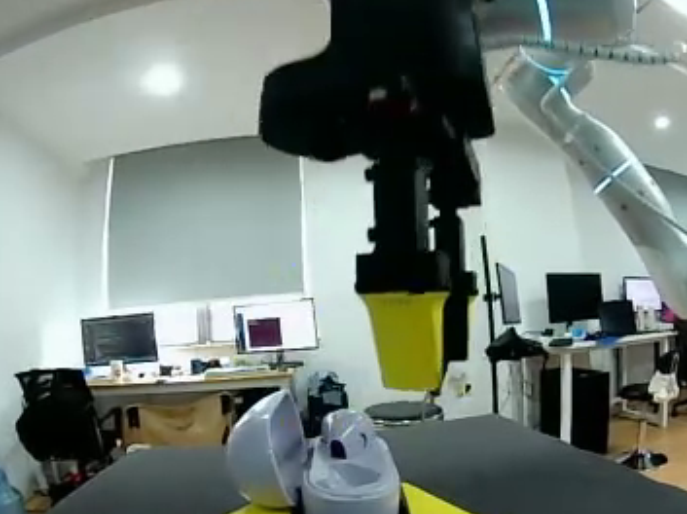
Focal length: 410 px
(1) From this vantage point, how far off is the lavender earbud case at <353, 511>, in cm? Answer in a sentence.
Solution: Measured from the camera, the lavender earbud case at <353, 511> is 8.2cm away.
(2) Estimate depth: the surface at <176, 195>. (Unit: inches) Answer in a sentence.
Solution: The distance from the camera to the surface at <176, 195> is 116.9in.
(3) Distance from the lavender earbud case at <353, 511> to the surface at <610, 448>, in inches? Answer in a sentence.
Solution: In the real scene, the surface at <610, 448> and the lavender earbud case at <353, 511> are separated by 109.1in, point to point.
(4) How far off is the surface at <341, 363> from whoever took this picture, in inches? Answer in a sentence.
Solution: Relative to the camera, the surface at <341, 363> sits at a depth of 111.9in.
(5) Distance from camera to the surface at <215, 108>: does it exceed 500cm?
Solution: no
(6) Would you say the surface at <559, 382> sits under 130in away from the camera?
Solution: yes
